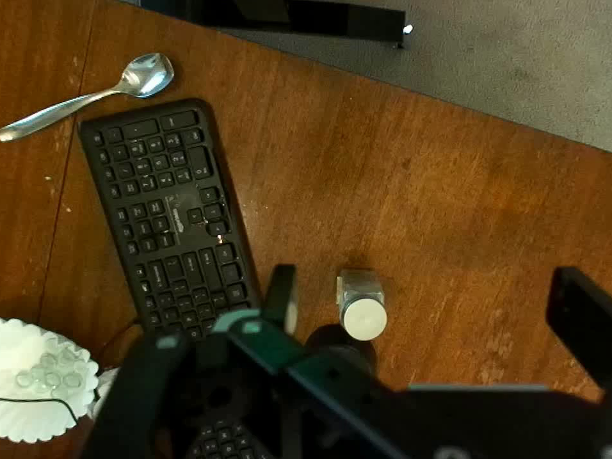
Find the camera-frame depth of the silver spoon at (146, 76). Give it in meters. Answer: That's 0.495 m.
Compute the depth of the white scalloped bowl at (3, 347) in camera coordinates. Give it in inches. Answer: Maybe 20.6 in.
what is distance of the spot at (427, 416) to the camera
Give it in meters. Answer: Depth: 0.076 m.
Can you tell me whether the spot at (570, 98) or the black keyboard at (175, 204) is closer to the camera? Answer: Closer: the black keyboard at (175, 204)
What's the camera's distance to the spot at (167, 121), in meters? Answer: I'd estimate 0.502 m.
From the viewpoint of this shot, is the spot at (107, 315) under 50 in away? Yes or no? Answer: yes
